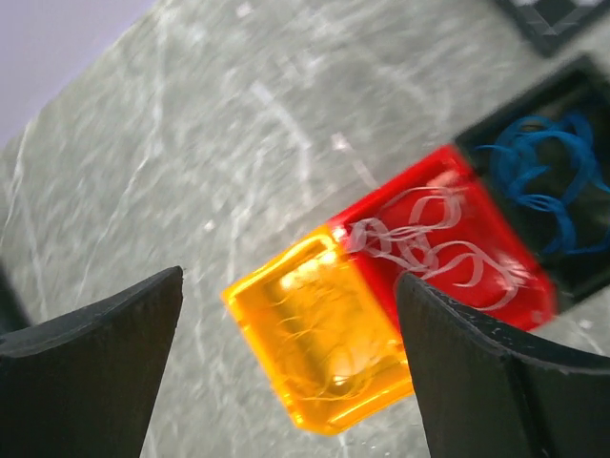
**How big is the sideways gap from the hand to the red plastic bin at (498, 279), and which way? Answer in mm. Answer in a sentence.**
Taken left-right from the claw, the red plastic bin at (498, 279) is located 194mm right.

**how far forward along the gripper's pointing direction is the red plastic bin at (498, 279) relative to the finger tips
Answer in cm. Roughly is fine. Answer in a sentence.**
Moving straight along its axis, the tool tip reaches the level of the red plastic bin at (498, 279) after 11cm.

